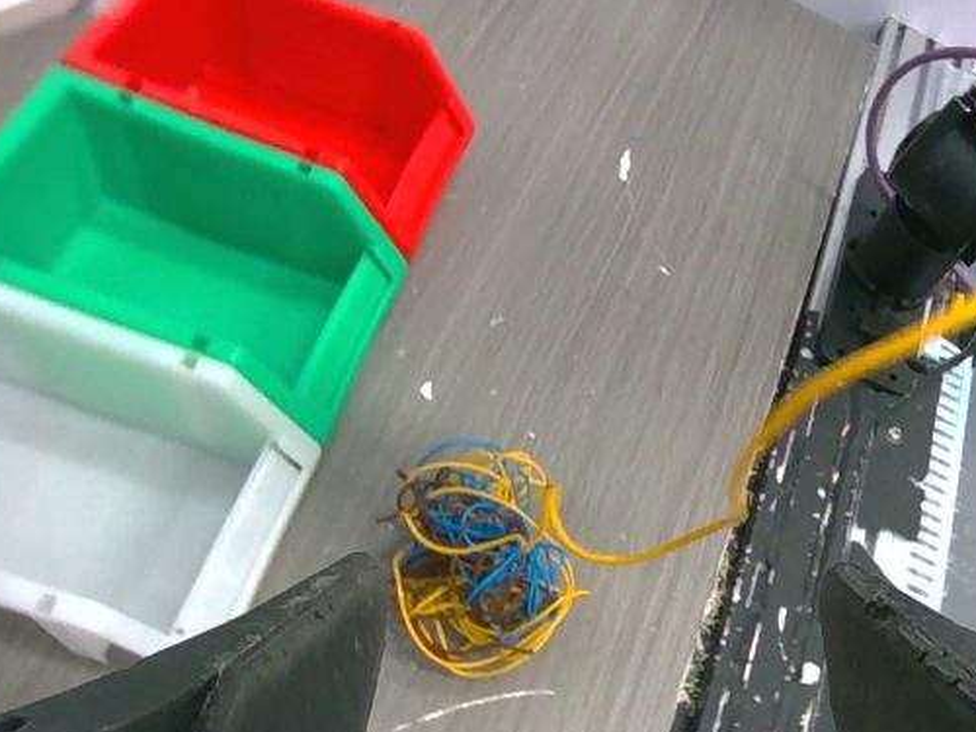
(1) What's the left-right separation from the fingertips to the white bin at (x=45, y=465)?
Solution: Left: 10.4 in
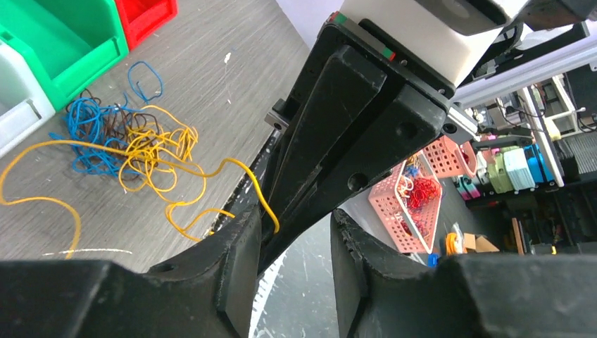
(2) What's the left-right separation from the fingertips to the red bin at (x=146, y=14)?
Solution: Left: 7.7 in
